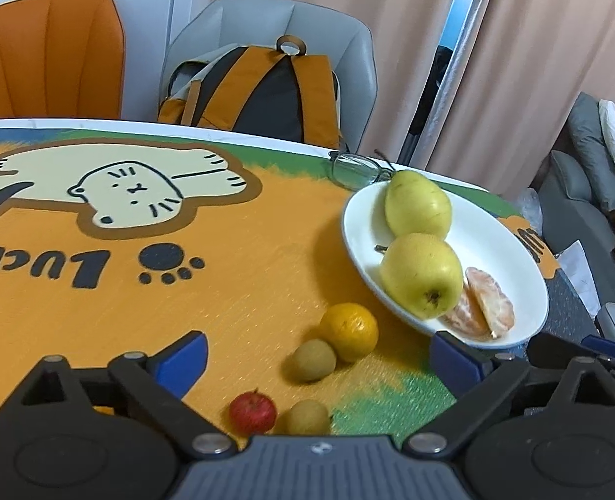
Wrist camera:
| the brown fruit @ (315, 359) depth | 22.0 centimeters. |
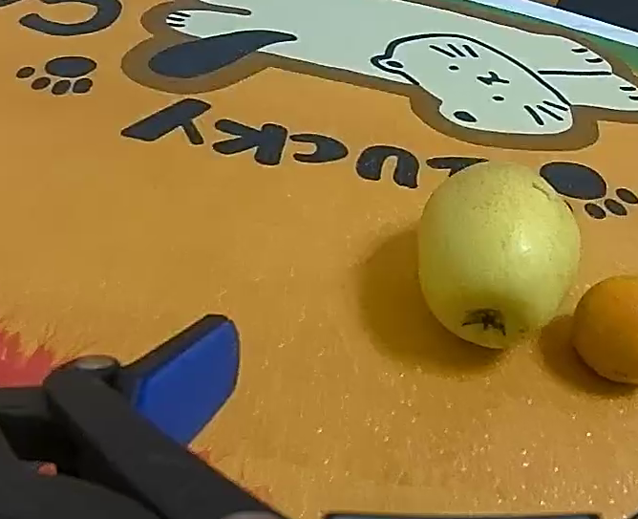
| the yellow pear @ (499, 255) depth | 22.9 centimeters. |
